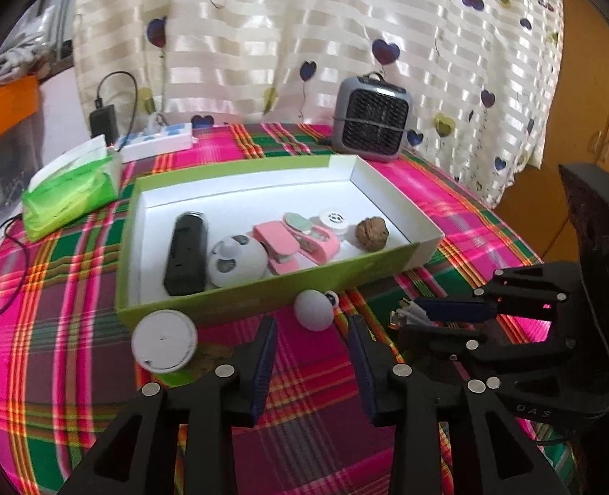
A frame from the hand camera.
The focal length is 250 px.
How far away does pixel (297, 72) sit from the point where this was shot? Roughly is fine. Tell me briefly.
Measured from the camera, pixel (297, 72) is 39 cm away.
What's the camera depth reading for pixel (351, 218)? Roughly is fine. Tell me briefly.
Pixel (351, 218) has a depth from the camera of 25 cm.
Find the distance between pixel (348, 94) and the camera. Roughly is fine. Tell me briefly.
Pixel (348, 94) appears at a camera distance of 32 cm.
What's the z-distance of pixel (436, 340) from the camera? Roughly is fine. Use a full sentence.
The distance between the camera and pixel (436, 340) comes out to 13 cm.
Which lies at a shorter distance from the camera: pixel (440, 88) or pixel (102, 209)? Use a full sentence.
Of pixel (440, 88) and pixel (102, 209), the one in front from the camera's view is pixel (102, 209).
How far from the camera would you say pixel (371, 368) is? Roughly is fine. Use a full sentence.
Relative to the camera, pixel (371, 368) sits at a depth of 8 cm.
